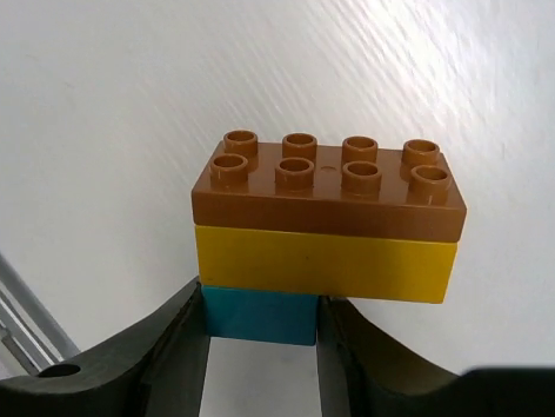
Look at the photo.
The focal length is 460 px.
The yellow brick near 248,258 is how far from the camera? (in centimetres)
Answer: 11.7 centimetres
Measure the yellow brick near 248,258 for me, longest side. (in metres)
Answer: 0.063 metres
